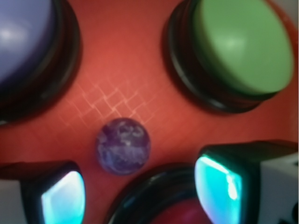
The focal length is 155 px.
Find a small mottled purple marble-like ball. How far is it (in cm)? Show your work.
Location: (123, 146)
Edges: (122, 117), (122, 175)
Size in pixels = 175 - 117 = 58 px
True size ≈ 2.4 cm
Distance from the camera = focal length × true size / size in pixels = 155 × 2.4 / 58 = 6.4 cm
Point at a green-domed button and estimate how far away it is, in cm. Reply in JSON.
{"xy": [243, 44], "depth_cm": 7.3}
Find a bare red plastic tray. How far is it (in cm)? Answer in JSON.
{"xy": [126, 70], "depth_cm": 8.9}
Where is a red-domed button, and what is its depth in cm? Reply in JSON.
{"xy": [154, 201], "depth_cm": 6.7}
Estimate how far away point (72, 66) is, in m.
0.076
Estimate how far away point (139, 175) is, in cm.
8.4
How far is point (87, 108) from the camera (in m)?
0.081
